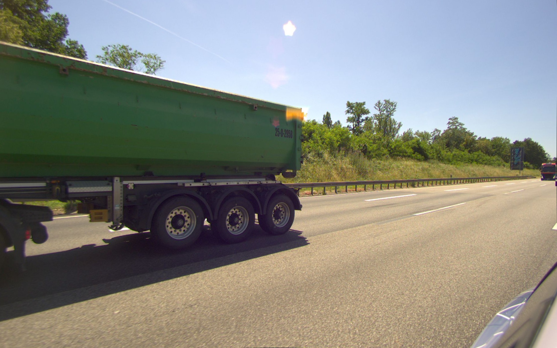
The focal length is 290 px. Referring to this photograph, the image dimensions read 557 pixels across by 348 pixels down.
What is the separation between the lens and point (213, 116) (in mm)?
5845

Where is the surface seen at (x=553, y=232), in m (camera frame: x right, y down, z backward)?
(6.68, 1.43, -6.91)

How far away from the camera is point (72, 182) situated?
4.68 metres

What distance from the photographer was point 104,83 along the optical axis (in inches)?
181

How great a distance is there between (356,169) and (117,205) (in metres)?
25.2

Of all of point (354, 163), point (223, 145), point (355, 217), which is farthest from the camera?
point (354, 163)

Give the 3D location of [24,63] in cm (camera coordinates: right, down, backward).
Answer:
(-344, -142, -396)

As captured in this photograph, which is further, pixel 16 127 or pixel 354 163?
pixel 354 163

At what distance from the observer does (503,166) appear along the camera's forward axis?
76.2m

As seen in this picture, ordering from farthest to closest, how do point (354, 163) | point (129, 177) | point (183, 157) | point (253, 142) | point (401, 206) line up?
point (354, 163) → point (401, 206) → point (253, 142) → point (183, 157) → point (129, 177)

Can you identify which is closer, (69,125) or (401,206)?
(69,125)

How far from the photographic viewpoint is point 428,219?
8926 mm

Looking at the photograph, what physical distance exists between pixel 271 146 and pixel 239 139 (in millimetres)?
961

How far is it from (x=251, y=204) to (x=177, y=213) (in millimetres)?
1725

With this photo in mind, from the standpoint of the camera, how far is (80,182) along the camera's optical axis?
4.75m

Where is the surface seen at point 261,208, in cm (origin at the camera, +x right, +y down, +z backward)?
(-31, 84, -669)

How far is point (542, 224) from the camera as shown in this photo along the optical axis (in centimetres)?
797

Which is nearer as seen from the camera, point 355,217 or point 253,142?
point 253,142

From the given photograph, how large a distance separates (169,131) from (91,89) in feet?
4.33

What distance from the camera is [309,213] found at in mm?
10237

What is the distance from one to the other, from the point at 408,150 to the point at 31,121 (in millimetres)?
55743

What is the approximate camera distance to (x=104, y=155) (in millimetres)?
4680

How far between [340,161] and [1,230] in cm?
2573
